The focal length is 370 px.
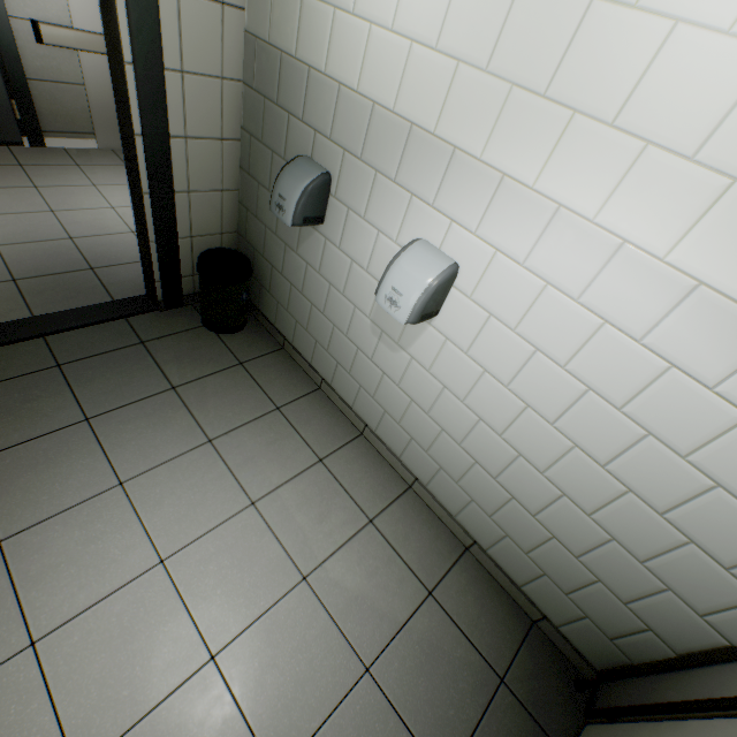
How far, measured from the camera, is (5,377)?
224cm

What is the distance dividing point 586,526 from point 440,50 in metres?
2.10

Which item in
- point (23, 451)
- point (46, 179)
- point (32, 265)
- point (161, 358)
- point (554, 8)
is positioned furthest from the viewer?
point (46, 179)

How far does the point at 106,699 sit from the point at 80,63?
569 cm

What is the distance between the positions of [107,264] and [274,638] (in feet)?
10.4

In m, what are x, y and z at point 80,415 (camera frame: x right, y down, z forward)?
(-1.73, 0.28, 2.21)

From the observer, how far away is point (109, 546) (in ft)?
5.90

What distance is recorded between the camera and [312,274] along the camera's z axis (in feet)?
8.12

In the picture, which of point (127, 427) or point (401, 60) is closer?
point (401, 60)

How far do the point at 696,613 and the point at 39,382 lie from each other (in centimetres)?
355

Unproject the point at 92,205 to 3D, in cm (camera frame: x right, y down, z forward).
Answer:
(-278, -164, 371)

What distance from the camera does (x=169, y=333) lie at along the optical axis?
2.84m

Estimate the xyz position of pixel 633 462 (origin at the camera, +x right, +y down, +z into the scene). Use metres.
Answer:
(1.04, 0.37, 1.44)

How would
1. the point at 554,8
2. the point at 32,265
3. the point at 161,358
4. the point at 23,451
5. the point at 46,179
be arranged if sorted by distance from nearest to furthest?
the point at 554,8, the point at 23,451, the point at 161,358, the point at 32,265, the point at 46,179

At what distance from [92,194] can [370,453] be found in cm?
398

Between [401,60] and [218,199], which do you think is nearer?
[401,60]

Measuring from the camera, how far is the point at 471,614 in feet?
6.70

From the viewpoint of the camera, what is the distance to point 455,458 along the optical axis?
6.97 ft

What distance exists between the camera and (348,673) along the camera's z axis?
67.6 inches

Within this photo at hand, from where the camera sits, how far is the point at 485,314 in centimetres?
167

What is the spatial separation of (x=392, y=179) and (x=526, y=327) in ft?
3.12

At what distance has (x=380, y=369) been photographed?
2.32 metres

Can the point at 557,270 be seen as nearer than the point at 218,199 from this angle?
Yes
